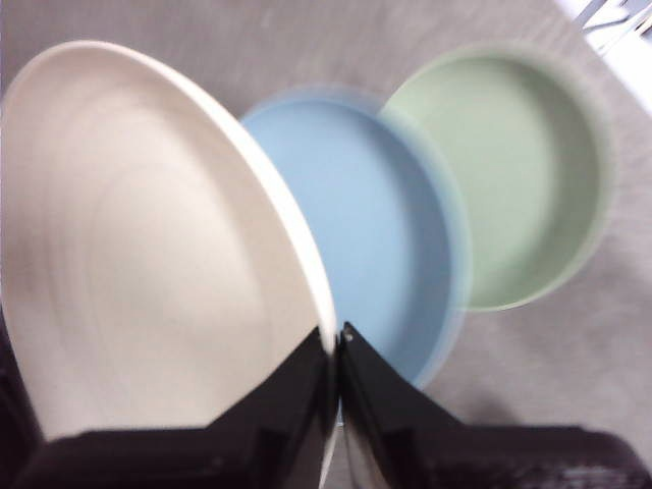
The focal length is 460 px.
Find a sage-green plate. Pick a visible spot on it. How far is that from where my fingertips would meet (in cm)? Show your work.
Where the fingertips would meet: pixel (333, 338), depth ≈ 13.3 cm
Sage-green plate: pixel (520, 140), depth ≈ 35.4 cm
Forward = object depth - fingertip depth = 35.4 - 13.3 = 22.1 cm
Right of the fingertips ≈ 14.2 cm
Down from the fingertips ≈ -10.7 cm
Straight-line distance = sqrt(forward^2 + right^2 + down^2) = sqrt(22.1^2 + 14.2^2 + (-10.7)^2) = 28.4 cm
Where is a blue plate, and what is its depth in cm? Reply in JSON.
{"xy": [377, 203], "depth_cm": 27.5}
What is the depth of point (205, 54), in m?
0.439
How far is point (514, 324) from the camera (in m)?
0.431
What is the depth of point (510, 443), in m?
0.055
